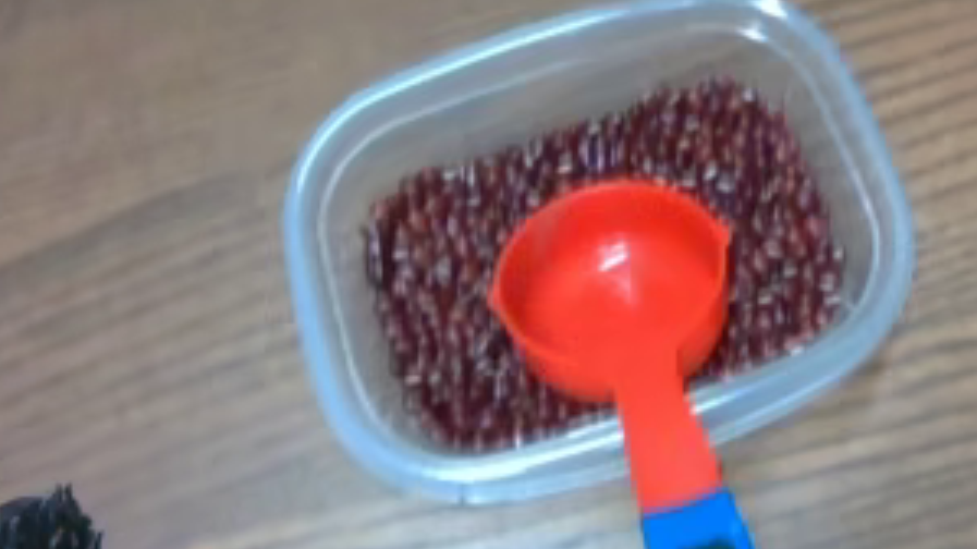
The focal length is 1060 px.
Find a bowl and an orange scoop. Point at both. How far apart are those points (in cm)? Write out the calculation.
Bowl: at (560, 70), depth ≈ 30.5 cm
Orange scoop: at (612, 259), depth ≈ 31.3 cm
Difference in the image plane ≈ 5.7 cm
Depth difference = 31.3 − 30.5 = 0.8 cm
Straight-line distance = √(difference in the image plane² + depth difference²) = √(5.7² + 0.8²) = 5.8 cm
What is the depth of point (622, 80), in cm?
31.8
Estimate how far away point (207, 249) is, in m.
0.36
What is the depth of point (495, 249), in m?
0.32
